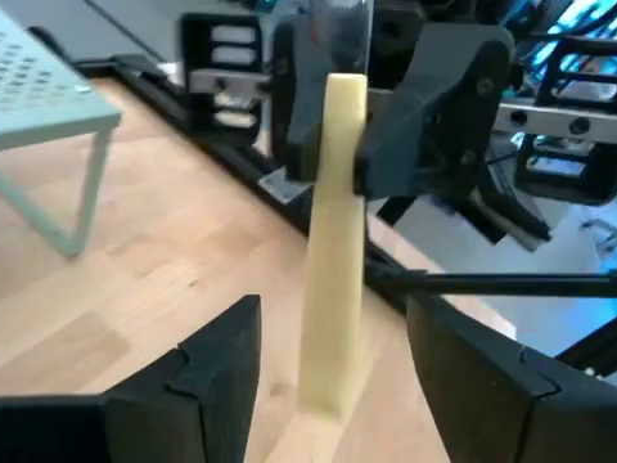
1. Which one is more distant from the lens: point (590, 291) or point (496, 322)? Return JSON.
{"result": "point (496, 322)"}
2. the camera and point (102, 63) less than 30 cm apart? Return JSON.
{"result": false}
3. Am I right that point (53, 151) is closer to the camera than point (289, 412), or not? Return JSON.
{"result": false}
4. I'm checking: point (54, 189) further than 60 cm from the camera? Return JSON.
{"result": false}
